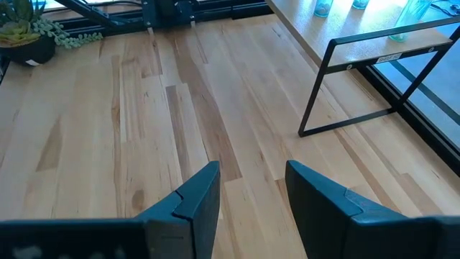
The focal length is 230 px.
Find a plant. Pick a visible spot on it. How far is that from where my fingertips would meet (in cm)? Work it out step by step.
Where the fingertips would meet: at (257, 169), depth ≈ 10.9 cm
Plant: at (18, 35), depth ≈ 44.0 cm
Forward = object depth − fingertip depth = 44.0 − 10.9 = 33.1 cm
Right of the fingertips ≈ -42.3 cm
Down from the fingertips ≈ -19.7 cm
Distance = √(forward² + right² + down²) = √(33.1² + (-42.3)² + (-19.7)²) = 57.2 cm
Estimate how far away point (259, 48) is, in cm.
54.4
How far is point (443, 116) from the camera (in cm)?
41.1
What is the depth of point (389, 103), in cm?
44.4
